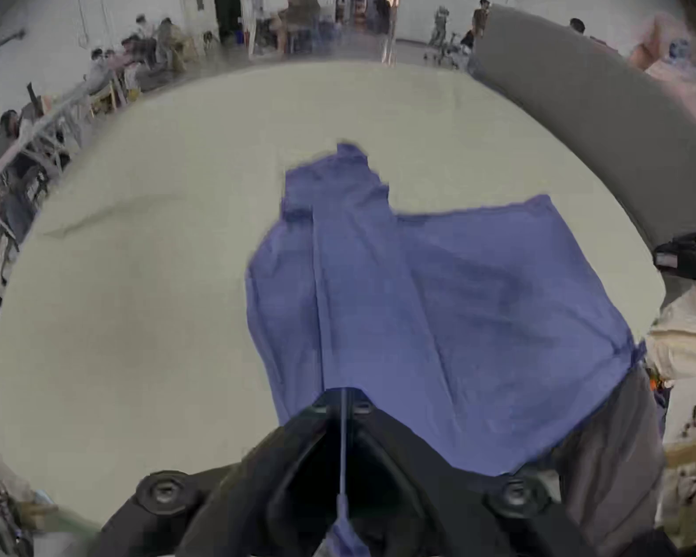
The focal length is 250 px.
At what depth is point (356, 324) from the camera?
28.3cm

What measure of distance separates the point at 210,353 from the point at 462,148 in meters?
0.625

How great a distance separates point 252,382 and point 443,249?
0.949 feet

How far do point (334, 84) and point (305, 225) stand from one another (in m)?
0.669

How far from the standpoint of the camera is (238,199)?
0.364 metres

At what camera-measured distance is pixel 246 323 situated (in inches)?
10.47

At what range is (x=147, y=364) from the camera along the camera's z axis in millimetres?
224

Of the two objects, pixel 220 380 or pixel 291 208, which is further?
pixel 291 208

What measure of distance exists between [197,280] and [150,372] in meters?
0.132

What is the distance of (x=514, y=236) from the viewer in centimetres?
35.6

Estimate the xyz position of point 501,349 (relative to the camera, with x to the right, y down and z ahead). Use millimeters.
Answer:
(191, 88, 267)

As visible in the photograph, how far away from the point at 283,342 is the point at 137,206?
0.396 m

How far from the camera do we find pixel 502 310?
288 mm

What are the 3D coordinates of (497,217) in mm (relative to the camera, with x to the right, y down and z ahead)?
(256, -104, 374)

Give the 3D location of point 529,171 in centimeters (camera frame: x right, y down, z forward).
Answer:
(45.8, -26.9, 49.0)

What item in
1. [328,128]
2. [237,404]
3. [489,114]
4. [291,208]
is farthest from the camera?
[489,114]

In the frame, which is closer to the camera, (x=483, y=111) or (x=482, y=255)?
(x=482, y=255)

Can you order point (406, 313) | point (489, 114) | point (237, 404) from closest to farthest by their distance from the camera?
point (237, 404) → point (406, 313) → point (489, 114)

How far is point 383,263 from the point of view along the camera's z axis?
12.58 inches

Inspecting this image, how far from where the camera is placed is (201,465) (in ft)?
0.602

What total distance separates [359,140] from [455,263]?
1.087 feet

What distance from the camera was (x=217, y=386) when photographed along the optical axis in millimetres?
226

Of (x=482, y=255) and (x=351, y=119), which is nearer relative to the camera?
(x=482, y=255)
